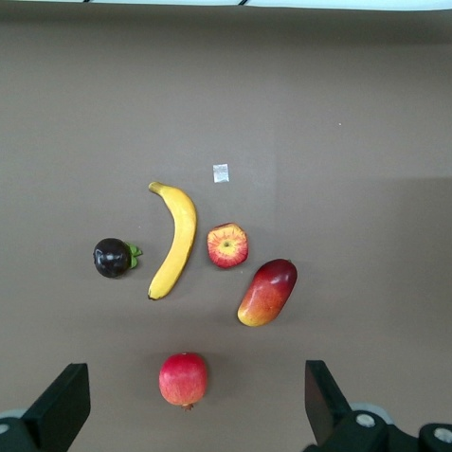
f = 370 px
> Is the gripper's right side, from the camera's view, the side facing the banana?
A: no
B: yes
A
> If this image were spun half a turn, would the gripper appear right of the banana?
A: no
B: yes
A
